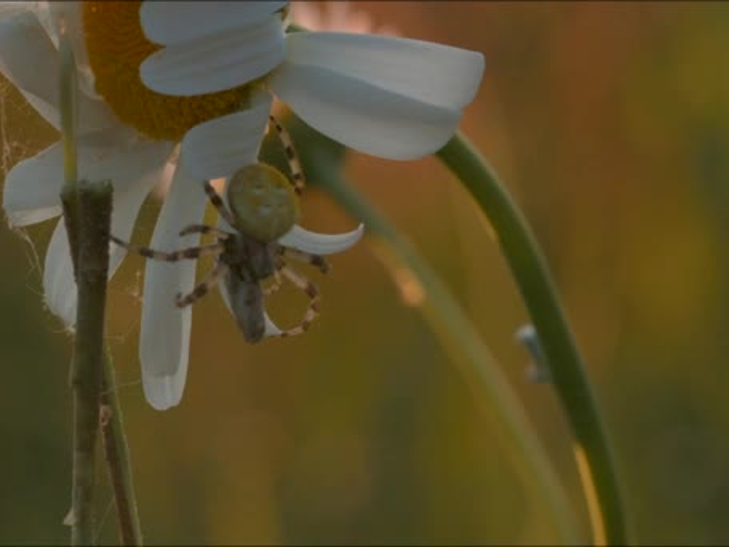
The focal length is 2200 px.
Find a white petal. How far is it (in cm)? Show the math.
Pixel: (165, 290)
Opposite edges: (159, 408), (181, 162)
Size in pixels = sqrt((181 - 159)^2 + (408 - 162)^2) = 247 px
Physical size: about 1.6 cm
Depth = focal length * physical size / size in pixels = 2200 * 1.6 / 247 = 14.3 cm
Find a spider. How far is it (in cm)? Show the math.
Pixel: (251, 243)
Opposite edges: (243, 338), (275, 119)
Size in pixels = sqrt((275 - 243)^2 + (338 - 119)^2) = 221 px
Physical size: about 1.4 cm
Depth = focal length * physical size / size in pixels = 2200 * 1.4 / 221 = 13.9 cm
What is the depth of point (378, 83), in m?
0.129
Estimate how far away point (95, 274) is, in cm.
11.3
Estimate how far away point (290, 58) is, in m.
0.130
